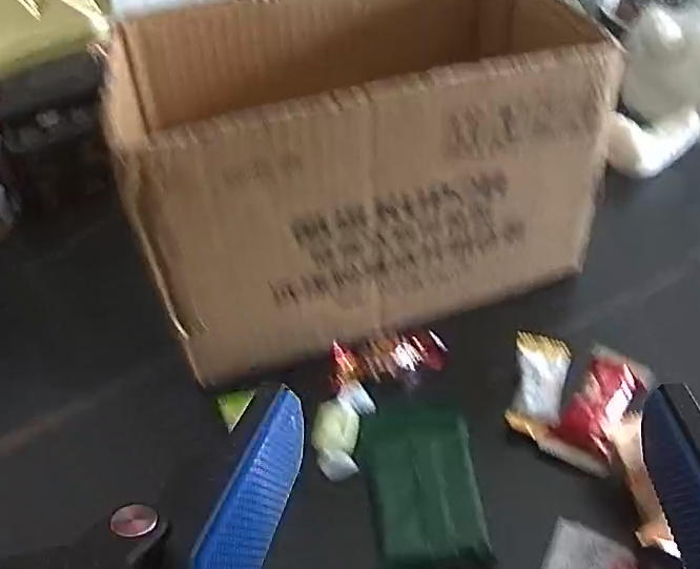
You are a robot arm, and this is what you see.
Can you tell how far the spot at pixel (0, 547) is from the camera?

about 27.6 centimetres

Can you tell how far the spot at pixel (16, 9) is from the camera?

about 45.7 centimetres

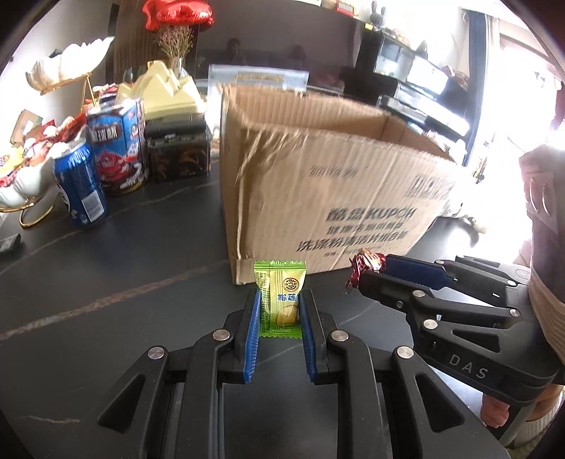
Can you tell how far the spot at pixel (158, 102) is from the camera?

about 28.9 centimetres

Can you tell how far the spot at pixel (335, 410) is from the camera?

about 13.3 centimetres

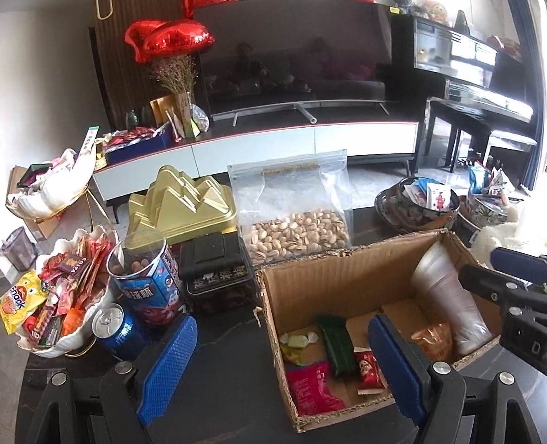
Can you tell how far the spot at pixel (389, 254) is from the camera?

about 26.3 centimetres

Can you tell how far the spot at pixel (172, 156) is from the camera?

about 123.8 centimetres

